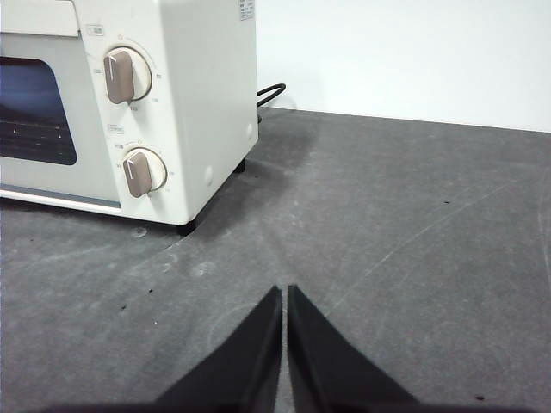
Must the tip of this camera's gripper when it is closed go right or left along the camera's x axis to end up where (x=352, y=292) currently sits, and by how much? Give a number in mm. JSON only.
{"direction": "right", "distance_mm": 54}

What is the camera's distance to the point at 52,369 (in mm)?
242

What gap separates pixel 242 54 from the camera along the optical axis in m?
0.40

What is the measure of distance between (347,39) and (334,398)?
25.59 inches

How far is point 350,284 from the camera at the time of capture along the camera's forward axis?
1.035 ft

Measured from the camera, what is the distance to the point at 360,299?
0.984ft

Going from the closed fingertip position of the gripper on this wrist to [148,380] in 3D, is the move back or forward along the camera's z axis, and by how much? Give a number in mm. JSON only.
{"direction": "forward", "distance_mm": 114}

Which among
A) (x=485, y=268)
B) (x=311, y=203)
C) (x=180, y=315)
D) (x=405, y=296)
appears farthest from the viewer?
(x=311, y=203)

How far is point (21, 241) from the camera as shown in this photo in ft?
1.16

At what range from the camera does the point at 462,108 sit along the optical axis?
0.65 metres

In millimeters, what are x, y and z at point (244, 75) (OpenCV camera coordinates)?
(-41, -138, 413)

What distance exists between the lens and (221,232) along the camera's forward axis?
1.226 feet

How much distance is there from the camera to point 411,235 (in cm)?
37.7

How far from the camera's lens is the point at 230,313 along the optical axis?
285 mm

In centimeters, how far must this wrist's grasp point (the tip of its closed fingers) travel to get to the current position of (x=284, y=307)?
17.3

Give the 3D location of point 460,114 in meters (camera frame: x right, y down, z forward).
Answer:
(0.297, -0.153, 0.653)

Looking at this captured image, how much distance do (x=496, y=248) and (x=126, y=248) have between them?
0.34 m

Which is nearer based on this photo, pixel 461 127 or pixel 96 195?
pixel 96 195

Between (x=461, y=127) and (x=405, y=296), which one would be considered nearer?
(x=405, y=296)

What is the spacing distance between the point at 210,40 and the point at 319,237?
0.20 metres

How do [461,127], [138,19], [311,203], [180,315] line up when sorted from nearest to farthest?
[138,19] < [180,315] < [311,203] < [461,127]

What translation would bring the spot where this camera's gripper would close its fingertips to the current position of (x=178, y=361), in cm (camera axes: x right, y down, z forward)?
(-6.7, 7.1, 12.6)

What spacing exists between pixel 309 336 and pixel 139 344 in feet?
0.69

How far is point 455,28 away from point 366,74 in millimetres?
145

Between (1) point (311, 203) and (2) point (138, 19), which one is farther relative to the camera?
(1) point (311, 203)

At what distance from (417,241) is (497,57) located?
1.317 ft

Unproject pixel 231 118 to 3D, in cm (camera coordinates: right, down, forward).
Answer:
(-5.2, -8.8, 39.4)
